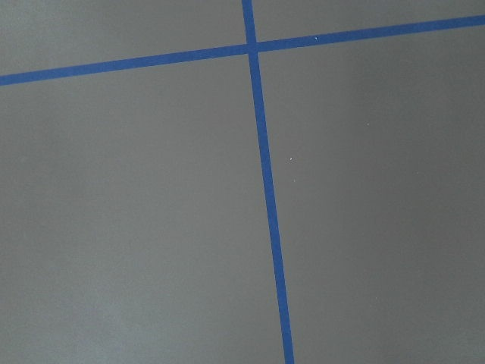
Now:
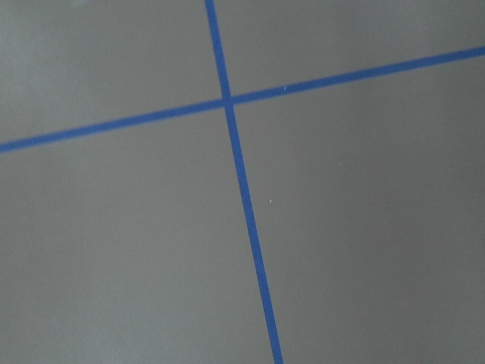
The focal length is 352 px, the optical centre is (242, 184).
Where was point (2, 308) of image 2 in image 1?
out of view
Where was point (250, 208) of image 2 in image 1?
[268, 166]
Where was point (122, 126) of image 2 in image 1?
[135, 66]
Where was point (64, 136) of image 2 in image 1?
[72, 73]
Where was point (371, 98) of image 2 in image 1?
[406, 56]
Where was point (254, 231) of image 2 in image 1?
[270, 190]
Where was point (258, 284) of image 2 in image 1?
[271, 245]
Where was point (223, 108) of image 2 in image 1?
[246, 54]
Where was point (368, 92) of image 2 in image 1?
[404, 49]
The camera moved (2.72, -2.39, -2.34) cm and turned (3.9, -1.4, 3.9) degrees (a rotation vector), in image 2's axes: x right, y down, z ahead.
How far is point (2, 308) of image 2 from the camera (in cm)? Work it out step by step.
In image 1: out of view, so can't triangulate
Depth ~ 40.4 cm
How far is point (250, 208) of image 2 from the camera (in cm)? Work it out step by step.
In image 1: (268, 166)
Lens distortion: small
With the camera's turn undone = (268, 166) rotated by (-3.9, 1.4, -3.9) degrees = (276, 188)
Shift in x = 276 - 250 = 26 px
Pixels from centre = 276 - 242 = 34 px
Depth = (focal length * move right - pixels from centre * move ahead) / shift = (352 * 2.72 - 34 * (-2.34)) / 26 = (957.44 - (-79.56)) / 26 = 1037 / 26 = 39.9 cm
